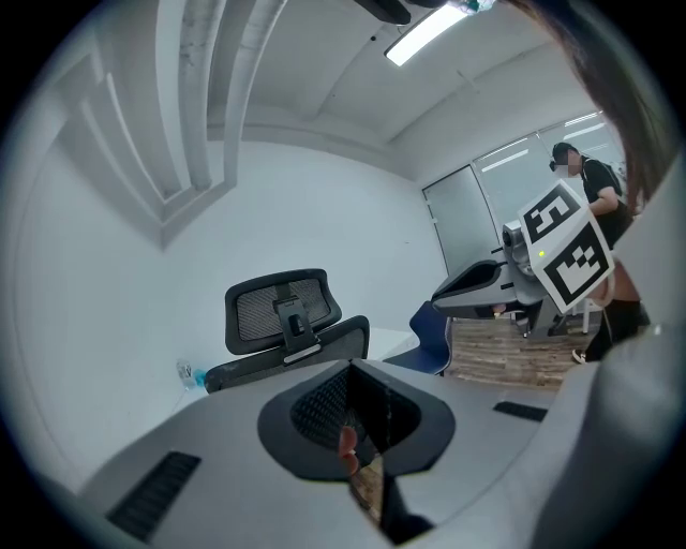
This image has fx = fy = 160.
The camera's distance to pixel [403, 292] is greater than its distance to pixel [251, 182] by 2.1 ft.
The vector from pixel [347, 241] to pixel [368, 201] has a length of 2.0 ft.
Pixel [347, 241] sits 4.6 ft from the camera.
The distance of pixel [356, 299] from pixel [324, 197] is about 3.1 ft.
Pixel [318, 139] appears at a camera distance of 4.8 ft.
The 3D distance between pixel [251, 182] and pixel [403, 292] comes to 5.7 ft.
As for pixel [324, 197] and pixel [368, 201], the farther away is pixel [368, 201].
